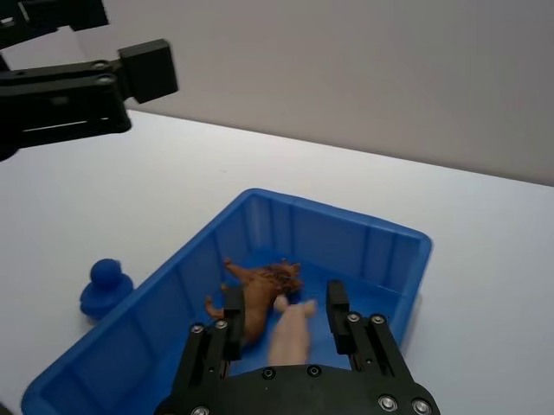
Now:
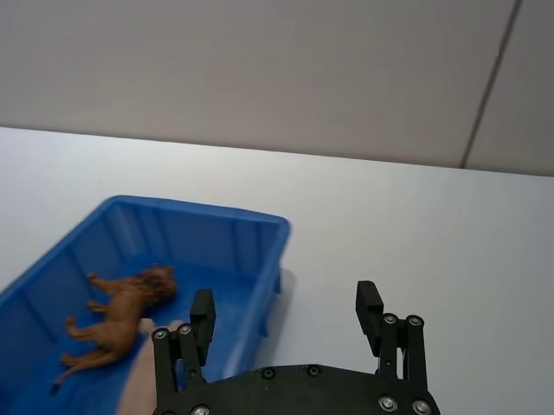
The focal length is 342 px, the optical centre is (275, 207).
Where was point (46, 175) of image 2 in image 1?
[178, 160]
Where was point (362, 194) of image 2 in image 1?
[497, 216]
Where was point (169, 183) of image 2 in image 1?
[288, 179]
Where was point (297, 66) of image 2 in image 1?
[437, 70]
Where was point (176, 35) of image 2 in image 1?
[312, 34]
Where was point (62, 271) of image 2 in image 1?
[206, 254]
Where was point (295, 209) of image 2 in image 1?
[419, 222]
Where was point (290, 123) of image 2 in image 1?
[418, 130]
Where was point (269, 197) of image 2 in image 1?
[391, 206]
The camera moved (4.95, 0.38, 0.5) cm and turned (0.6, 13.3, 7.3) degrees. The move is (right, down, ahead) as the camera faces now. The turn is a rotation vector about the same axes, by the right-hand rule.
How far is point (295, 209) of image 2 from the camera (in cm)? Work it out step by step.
Same point in image 1: (419, 222)
Lens distortion: small
With the camera's turn undone = (419, 222) rotated by (-0.6, -13.3, -7.3) degrees = (334, 212)
Disparity in x = 334 − 295 = 39 px
Pixels from centre = 334 − 275 = 59 px
Depth = (focal length × move right − pixels from centre × move ahead) / disparity = (342 × 4.95 − 59 × 0.5) / 39 = (1692.9 − 29.5) / 39 = 1663.4 / 39 = 42.7 cm
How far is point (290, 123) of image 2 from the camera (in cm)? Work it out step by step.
Same point in image 1: (418, 130)
Lens distortion: small
With the camera's turn undone = (418, 130) rotated by (-0.6, -13.3, -7.3) degrees = (322, 127)
Disparity in x = 322 − 290 = 32 px
Pixels from centre = 322 − 275 = 47 px
Depth = (focal length × move right − pixels from centre × move ahead) / disparity = (342 × 4.95 − 47 × 0.5) / 32 = (1692.9 − 23.5) / 32 = 1669.4 / 32 = 52.2 cm
